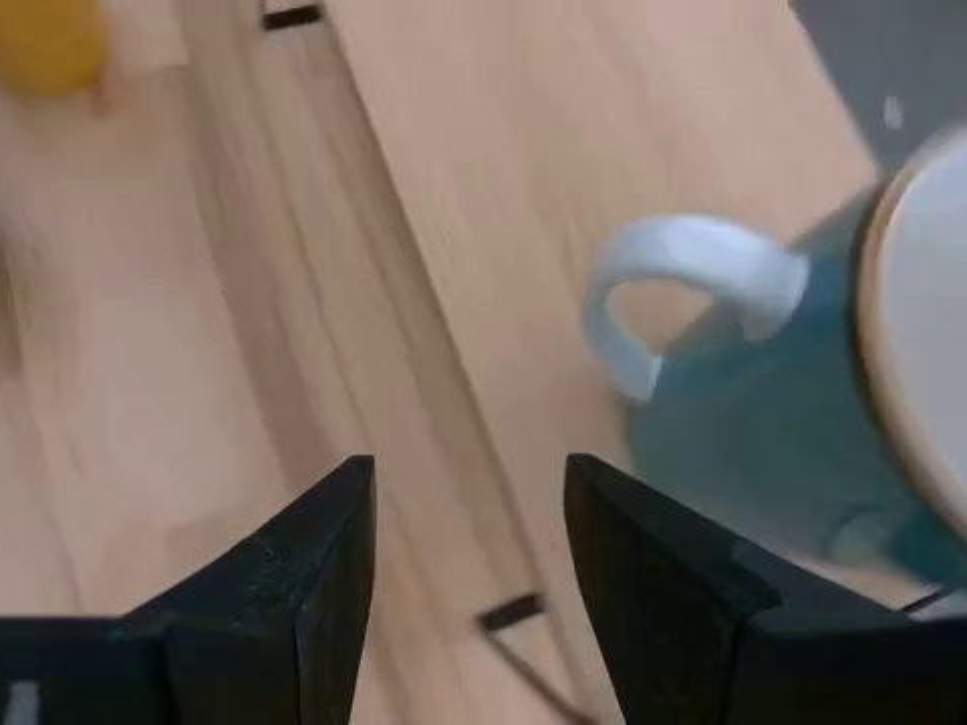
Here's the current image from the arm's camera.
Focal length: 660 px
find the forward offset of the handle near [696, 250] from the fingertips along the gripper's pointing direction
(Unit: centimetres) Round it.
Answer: 4cm along the approach axis.
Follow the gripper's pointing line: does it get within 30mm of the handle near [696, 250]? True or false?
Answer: false
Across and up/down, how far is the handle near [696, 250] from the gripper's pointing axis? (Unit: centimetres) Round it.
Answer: The gripper should go 5cm to the right and 3cm up.
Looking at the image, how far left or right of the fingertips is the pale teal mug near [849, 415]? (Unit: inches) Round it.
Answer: Should be 3in to the right.
